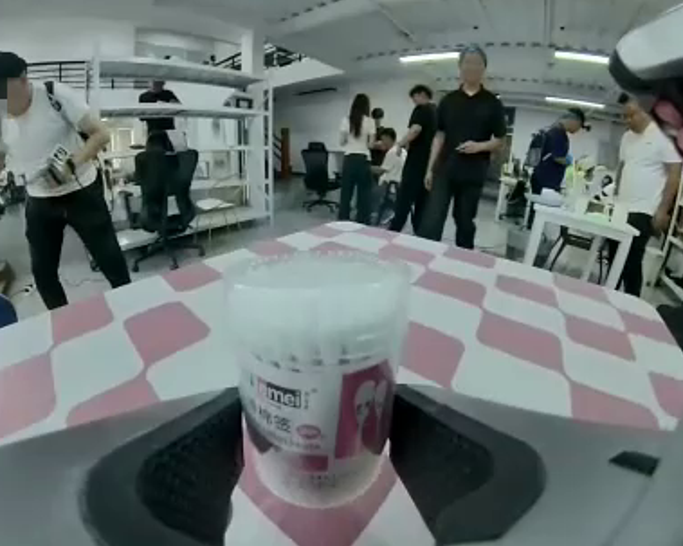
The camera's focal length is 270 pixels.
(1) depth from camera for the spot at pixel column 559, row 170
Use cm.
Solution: 240 centimeters from the camera.
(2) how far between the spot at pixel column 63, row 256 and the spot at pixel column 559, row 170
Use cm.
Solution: I get 535 centimeters.
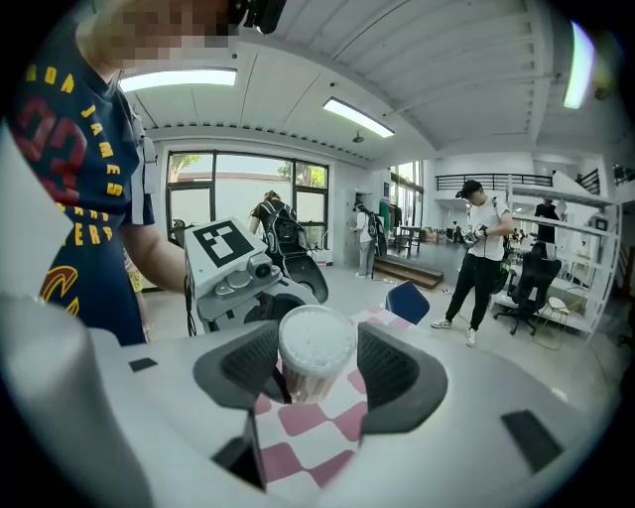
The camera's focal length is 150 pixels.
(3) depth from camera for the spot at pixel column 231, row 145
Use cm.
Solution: 228 centimeters from the camera.
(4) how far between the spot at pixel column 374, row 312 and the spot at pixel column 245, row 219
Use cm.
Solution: I get 319 centimeters.
